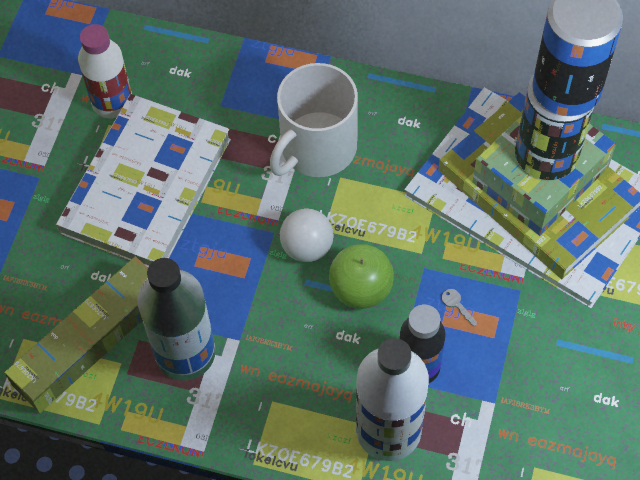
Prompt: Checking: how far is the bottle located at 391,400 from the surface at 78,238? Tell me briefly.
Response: I get 0.4 metres.

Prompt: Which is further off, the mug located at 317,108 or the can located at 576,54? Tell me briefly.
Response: The mug is farther.

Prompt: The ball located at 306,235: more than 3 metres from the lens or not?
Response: nope

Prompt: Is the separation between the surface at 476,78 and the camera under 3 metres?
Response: yep

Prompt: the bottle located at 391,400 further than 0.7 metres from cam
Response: yep

